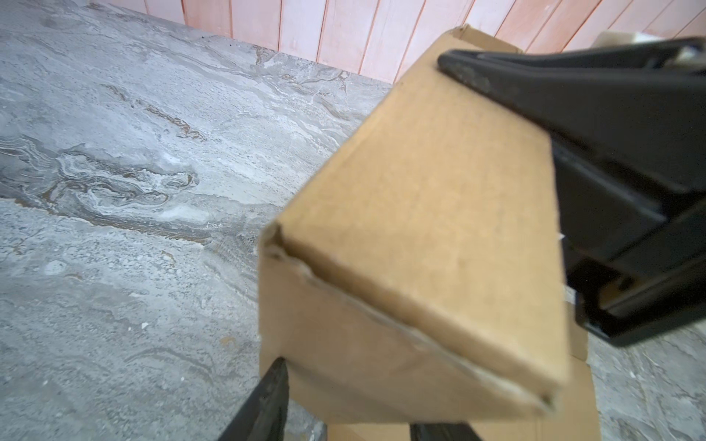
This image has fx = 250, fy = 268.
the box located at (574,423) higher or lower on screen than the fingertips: Lower.
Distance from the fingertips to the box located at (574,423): 0.238 metres.
